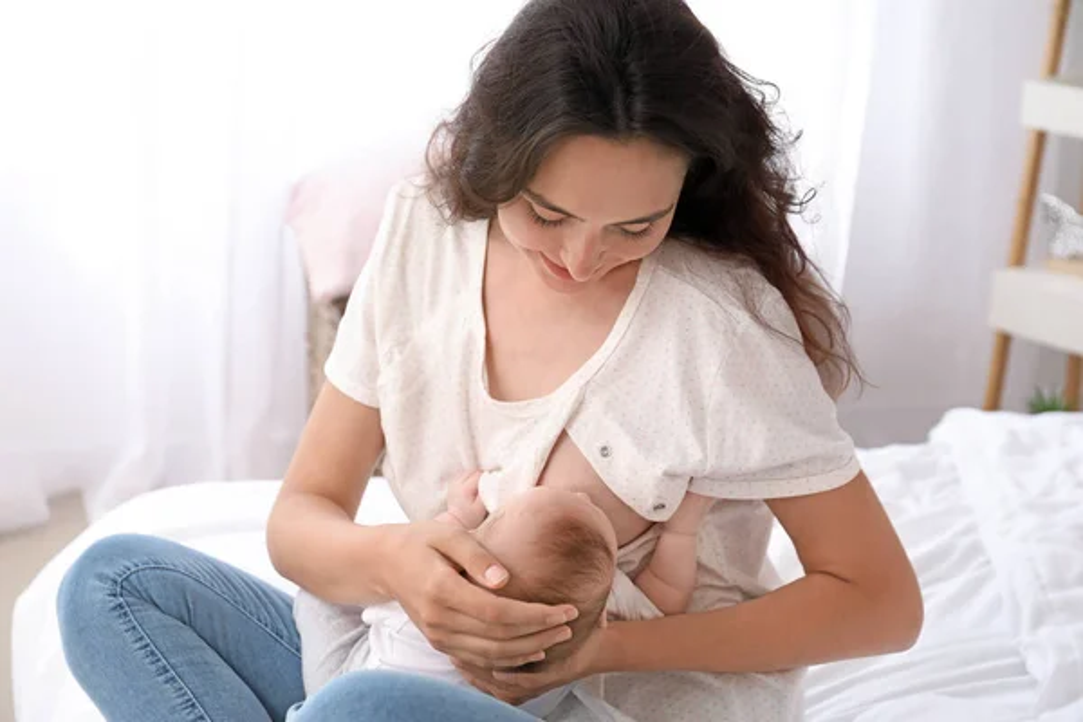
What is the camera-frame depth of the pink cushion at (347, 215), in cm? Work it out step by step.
Edge pixels: (400, 146), (313, 299)
True size across the line of sight ≈ 22.4 cm
Size in pixels = √((400 - 313)² + (299 - 146)²) = 176 px
Focal length ≈ 2340 px
Distance from the camera = focal length × true size / size in pixels = 2340 × 22.4 / 176 = 297.8 cm
